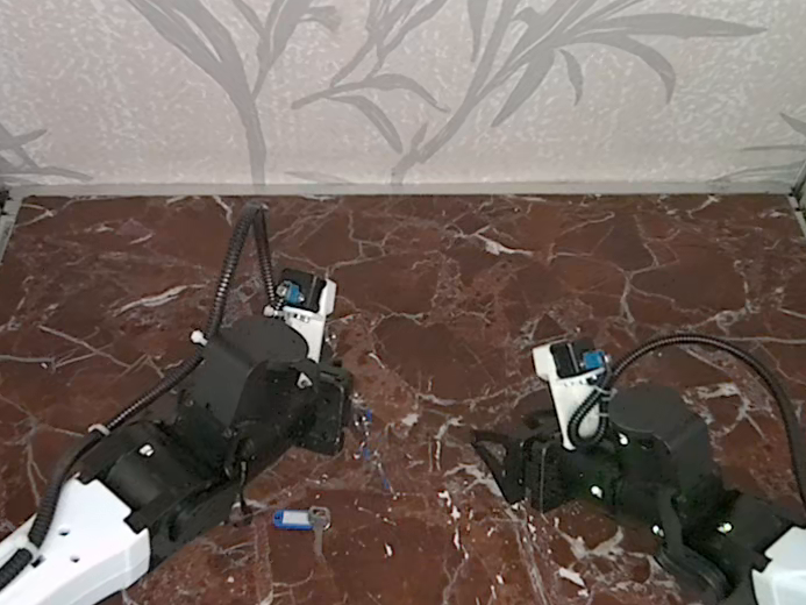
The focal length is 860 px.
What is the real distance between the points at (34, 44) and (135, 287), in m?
0.34
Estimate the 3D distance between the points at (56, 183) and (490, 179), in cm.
64.7
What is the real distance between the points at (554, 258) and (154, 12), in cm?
61.3
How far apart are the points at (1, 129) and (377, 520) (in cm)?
74.9
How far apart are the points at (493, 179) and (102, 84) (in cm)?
57.0
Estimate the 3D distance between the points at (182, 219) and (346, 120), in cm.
27.4
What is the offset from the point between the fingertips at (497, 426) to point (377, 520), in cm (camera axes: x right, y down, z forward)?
-11.5, 11.9, 9.4
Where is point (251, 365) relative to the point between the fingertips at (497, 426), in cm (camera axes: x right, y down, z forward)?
-20.2, -9.1, -27.5
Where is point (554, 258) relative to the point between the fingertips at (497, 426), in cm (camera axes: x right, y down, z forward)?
13.0, -16.6, 33.7
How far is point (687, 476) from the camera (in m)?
0.63
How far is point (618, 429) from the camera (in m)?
0.65
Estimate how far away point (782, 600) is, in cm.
57.3
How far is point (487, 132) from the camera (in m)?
1.22
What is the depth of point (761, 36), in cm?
110.5
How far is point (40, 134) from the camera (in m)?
1.20
